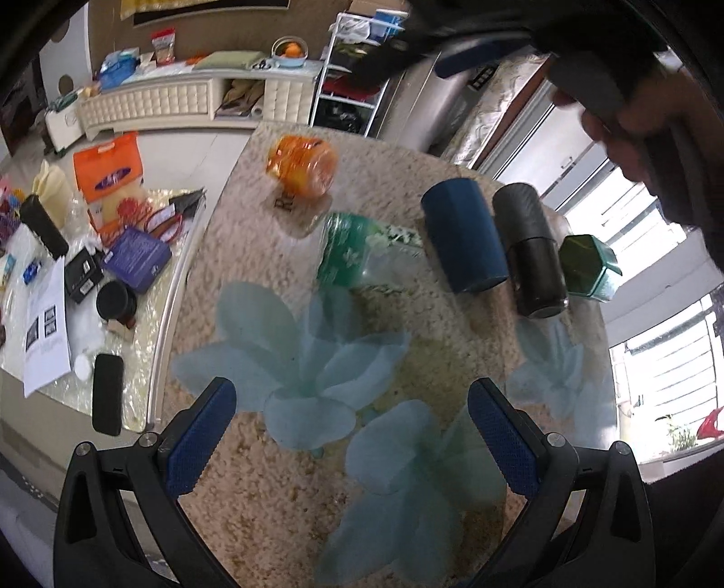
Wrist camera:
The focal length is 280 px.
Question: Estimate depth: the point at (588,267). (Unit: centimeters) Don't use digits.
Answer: Thirty-one centimetres.

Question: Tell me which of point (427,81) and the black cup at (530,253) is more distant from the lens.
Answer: Point (427,81).

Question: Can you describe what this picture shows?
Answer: A gripper points at a table in a cluttered room, where an orange container, a green and clear one, a blue cylinder, a black cylinder and a dark green faceted object are set out, with a hand holding a dark device at the upper right.

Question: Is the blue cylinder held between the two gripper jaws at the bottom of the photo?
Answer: No, the blue cylinder is not between the gripper jaws.

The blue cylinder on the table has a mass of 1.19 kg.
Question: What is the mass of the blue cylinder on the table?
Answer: 1.19 kg

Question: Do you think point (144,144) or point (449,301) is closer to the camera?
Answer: Point (449,301).

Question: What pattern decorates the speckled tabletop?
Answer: It has large, pale blue-green flowers on it.

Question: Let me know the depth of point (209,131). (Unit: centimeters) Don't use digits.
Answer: One hundred thirty-three centimetres.

